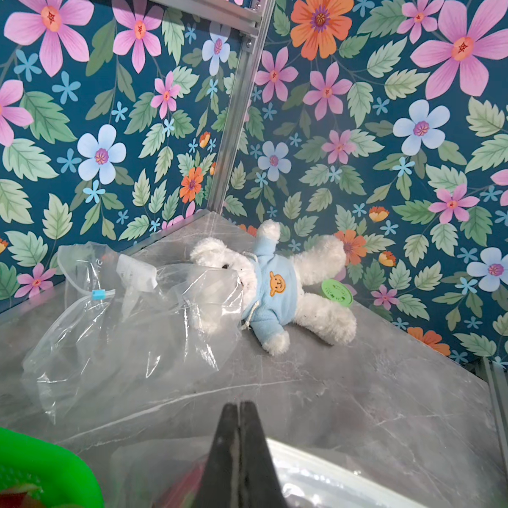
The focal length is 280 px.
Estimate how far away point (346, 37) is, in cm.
53.2
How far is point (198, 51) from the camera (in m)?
0.502
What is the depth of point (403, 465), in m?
0.407
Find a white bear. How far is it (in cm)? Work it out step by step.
Location: (272, 276)
Endpoints: (262, 223), (283, 352)
Size in the image = √((283 − 262)² + (352 − 223)²) = 131 px
Actual size ≈ 21.3 cm
Depth = focal length × actual size / size in the image = 280 × 21.3 / 131 = 45.5 cm
